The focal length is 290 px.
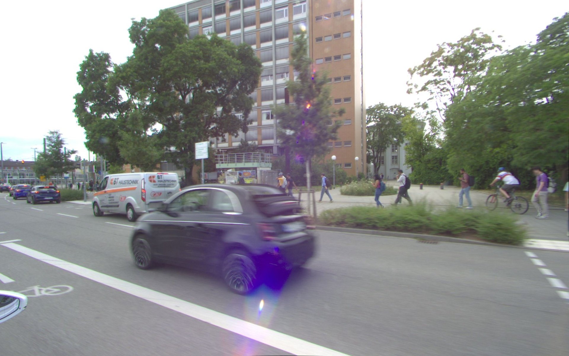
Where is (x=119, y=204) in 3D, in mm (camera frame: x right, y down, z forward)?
(-7013, 872, 12342)

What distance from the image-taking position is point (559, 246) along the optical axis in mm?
6865

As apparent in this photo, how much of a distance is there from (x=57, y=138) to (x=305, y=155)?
3127cm

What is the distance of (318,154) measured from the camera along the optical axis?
10126 millimetres

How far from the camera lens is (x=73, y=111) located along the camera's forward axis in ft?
115

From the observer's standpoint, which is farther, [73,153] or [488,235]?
[73,153]

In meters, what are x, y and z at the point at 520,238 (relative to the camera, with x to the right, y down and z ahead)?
(5.61, 1.26, 6.93)

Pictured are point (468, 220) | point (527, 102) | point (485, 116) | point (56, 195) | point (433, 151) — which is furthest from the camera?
point (433, 151)

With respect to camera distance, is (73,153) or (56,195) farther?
(73,153)

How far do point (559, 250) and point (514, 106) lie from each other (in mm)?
9561

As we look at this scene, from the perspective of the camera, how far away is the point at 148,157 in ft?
57.1

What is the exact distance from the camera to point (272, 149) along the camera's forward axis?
196 ft

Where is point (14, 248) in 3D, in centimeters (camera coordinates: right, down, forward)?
(-648, 148, 696)

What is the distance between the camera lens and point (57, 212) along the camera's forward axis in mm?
15262

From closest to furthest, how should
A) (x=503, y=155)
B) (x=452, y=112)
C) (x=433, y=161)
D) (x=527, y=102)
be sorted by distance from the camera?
(x=527, y=102) < (x=452, y=112) < (x=503, y=155) < (x=433, y=161)

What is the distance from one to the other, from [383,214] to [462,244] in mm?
2273

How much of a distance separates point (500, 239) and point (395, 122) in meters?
67.5

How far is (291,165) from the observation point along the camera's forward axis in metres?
36.0

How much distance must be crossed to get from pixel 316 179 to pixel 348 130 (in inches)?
751

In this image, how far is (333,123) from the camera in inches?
438

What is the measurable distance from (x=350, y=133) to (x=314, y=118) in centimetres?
4158

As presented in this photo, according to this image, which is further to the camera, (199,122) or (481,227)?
(199,122)

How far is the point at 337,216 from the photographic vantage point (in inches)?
375
